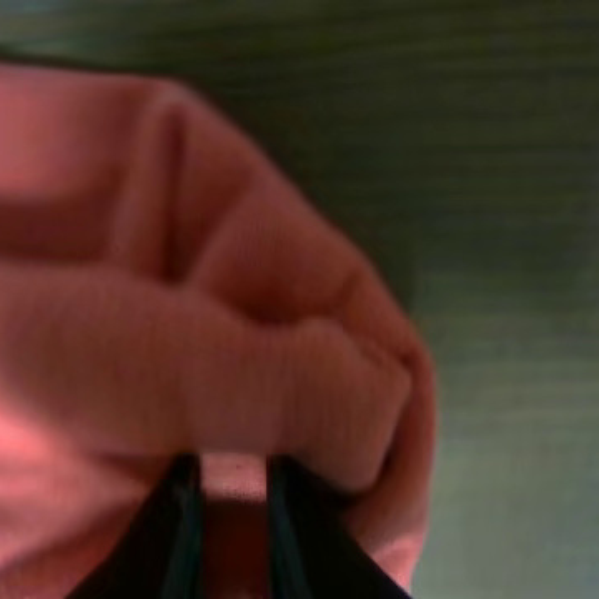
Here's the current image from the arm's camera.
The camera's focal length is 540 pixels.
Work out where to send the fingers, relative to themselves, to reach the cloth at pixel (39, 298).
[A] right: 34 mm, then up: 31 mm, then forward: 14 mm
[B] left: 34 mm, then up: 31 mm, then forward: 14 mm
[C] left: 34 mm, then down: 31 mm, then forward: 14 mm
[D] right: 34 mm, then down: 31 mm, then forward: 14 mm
[B] left: 34 mm, then up: 31 mm, then forward: 14 mm
